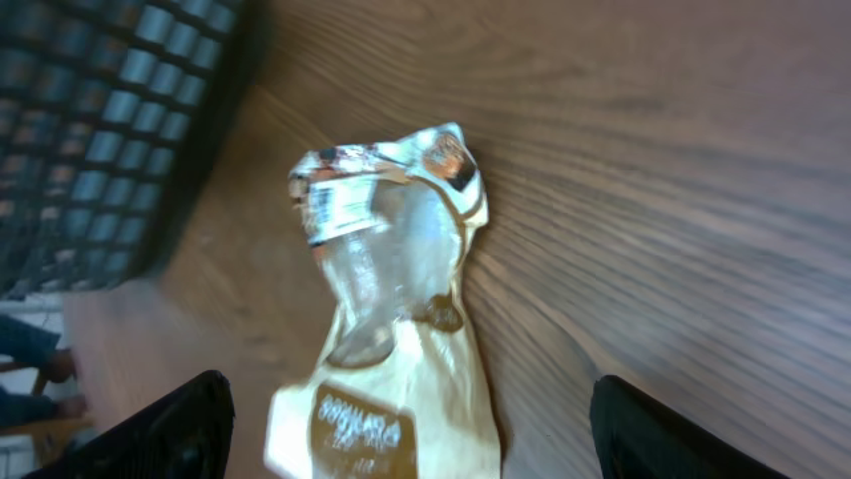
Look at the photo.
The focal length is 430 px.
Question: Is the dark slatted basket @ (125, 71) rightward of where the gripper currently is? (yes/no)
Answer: No.

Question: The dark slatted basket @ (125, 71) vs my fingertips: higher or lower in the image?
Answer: Higher.

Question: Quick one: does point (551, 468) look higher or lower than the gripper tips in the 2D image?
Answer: Lower.

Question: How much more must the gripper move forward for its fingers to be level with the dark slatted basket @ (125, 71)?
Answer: ~297 millimeters.

